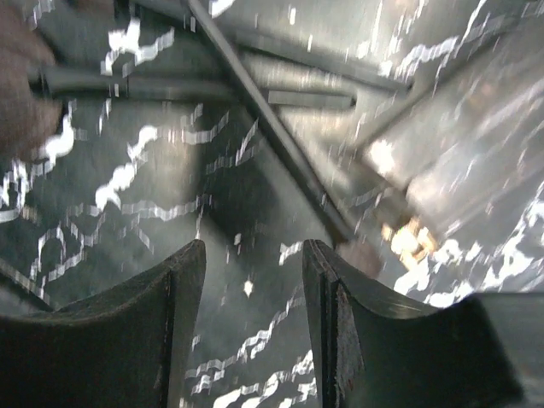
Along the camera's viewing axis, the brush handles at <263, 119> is 17cm out.
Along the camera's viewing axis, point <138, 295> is 8cm out.
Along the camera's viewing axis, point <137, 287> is 9cm out.
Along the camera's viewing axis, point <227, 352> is 22cm out.
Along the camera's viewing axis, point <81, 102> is 16cm out.
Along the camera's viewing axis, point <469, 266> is 21cm out.
